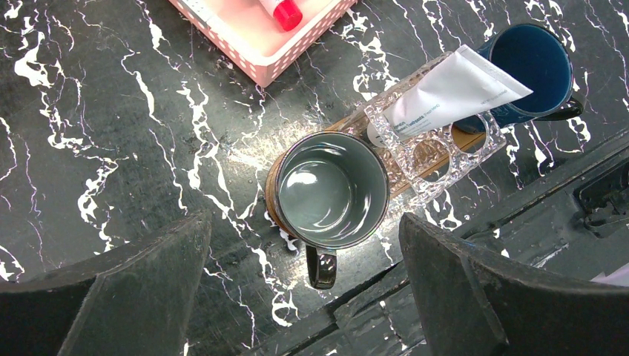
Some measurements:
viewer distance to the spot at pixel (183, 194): 333 mm.
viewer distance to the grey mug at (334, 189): 325 mm.
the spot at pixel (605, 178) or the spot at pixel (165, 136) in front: The spot at pixel (165, 136).
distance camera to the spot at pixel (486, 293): 77 mm.
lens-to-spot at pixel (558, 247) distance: 405 mm.
